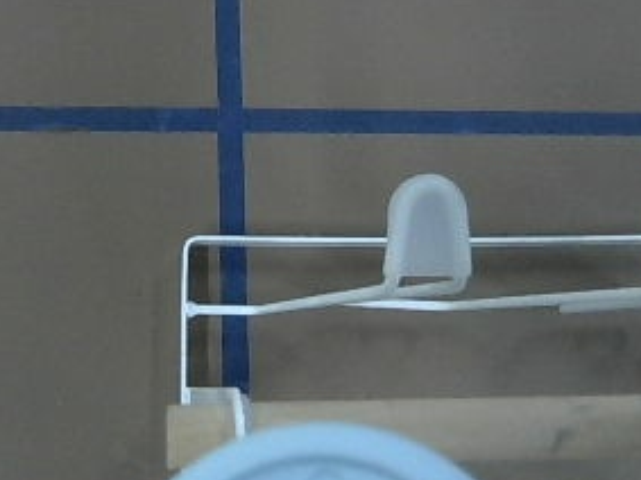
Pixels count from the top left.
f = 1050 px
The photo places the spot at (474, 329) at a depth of 41.4 cm.
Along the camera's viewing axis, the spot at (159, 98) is 40.7 cm out.
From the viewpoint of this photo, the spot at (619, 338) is 42.3 cm away.
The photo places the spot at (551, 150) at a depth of 43.0 cm.
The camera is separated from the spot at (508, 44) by 43.5 cm.
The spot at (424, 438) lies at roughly 22.8 cm from the camera.
